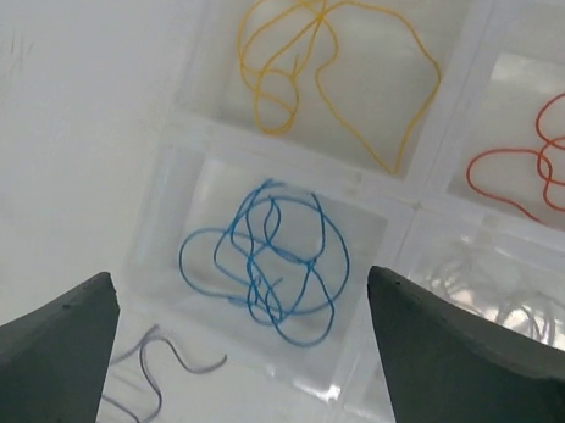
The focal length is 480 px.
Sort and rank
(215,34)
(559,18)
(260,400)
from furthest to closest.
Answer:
(260,400)
(215,34)
(559,18)

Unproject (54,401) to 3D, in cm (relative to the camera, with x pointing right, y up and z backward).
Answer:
(-4.8, -4.0, -9.6)

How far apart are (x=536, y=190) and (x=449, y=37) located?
111 mm

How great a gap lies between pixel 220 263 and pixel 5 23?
0.29 metres

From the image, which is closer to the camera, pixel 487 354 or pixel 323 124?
pixel 487 354

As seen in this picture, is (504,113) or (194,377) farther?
(194,377)

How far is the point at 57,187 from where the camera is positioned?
397mm

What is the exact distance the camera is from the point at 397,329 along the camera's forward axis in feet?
0.41

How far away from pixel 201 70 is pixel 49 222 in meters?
0.20

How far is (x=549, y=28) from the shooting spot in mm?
278

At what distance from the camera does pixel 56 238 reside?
15.70 inches

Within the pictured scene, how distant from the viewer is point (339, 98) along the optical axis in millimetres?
335

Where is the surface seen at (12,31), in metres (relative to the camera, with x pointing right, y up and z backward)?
(-0.238, 0.160, -0.404)

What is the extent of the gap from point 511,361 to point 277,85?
0.29 m

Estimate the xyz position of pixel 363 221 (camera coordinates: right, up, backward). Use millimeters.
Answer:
(54, -7, -330)

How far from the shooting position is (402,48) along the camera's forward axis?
325 mm

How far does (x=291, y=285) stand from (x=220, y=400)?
0.366 feet

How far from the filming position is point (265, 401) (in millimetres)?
358

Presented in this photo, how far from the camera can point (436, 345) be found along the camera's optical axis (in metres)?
0.10

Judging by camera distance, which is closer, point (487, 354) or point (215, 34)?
point (487, 354)

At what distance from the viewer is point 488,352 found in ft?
0.28

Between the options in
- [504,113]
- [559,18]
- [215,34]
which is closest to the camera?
[559,18]
